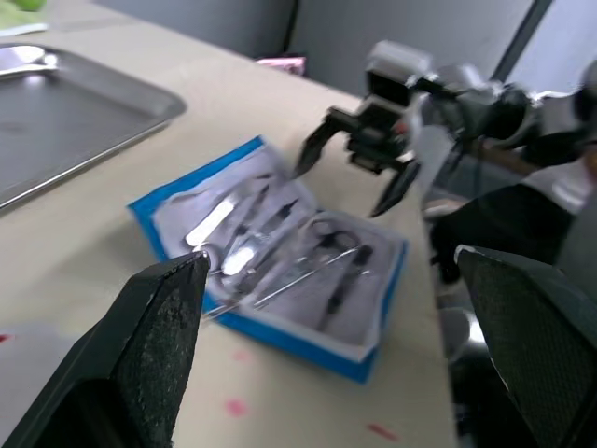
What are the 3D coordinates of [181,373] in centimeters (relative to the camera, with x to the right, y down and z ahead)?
(-2.5, 3.3, 7.9)

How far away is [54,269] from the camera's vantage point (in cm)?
22.0

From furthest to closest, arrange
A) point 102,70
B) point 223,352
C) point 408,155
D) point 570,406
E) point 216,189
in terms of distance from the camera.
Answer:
point 102,70, point 408,155, point 216,189, point 223,352, point 570,406

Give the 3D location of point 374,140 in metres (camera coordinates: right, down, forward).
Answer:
(0.072, -0.078, 0.346)

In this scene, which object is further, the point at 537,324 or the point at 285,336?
the point at 285,336

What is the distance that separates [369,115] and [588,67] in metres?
0.221

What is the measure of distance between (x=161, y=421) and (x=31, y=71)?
1.662ft

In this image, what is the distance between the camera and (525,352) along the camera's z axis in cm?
7.2

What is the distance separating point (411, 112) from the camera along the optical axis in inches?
13.44

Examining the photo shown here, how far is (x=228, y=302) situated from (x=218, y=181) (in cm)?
10.0

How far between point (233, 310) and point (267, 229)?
8.6cm

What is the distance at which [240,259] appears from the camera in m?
0.258

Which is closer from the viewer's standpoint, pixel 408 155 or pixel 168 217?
pixel 168 217

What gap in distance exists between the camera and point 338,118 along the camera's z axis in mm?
354

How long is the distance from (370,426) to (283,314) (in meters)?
0.081

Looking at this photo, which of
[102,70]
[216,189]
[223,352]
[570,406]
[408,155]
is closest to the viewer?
[570,406]

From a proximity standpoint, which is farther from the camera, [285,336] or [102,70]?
[102,70]

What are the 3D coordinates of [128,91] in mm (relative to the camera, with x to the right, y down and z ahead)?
(-203, -159, 437)

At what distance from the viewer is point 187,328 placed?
85 millimetres

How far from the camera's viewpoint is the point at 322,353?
0.217m

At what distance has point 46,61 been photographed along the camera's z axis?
0.437m

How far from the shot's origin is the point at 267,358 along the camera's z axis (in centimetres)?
21.1

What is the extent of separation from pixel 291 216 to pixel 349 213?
70 mm
